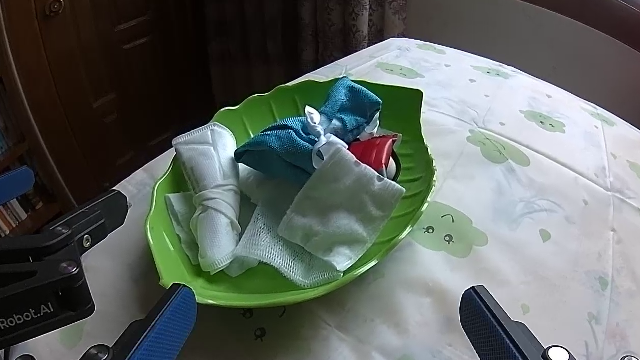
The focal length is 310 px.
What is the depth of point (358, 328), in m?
0.158
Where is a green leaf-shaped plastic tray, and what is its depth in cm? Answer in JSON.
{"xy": [259, 286], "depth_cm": 16.0}
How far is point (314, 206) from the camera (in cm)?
17.0
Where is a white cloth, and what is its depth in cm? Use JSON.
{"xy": [344, 206], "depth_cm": 16.8}
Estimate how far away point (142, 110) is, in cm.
109.7
